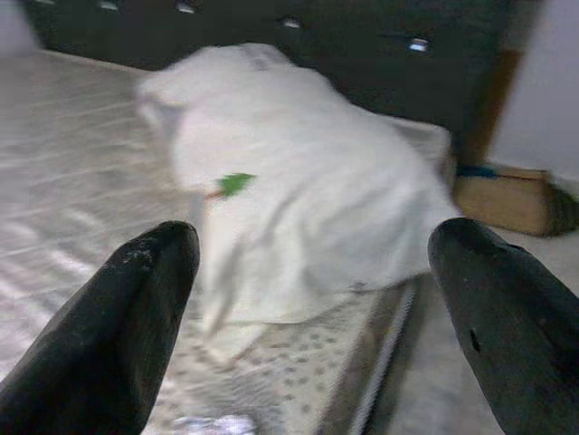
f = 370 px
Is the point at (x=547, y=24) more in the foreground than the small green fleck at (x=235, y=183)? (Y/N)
N

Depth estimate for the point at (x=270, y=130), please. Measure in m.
0.479

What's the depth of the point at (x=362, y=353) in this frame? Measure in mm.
421

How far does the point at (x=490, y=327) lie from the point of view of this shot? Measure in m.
0.072

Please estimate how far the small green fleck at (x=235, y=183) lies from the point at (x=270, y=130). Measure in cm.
9.2

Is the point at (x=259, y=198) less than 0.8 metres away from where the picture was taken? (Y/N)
Y

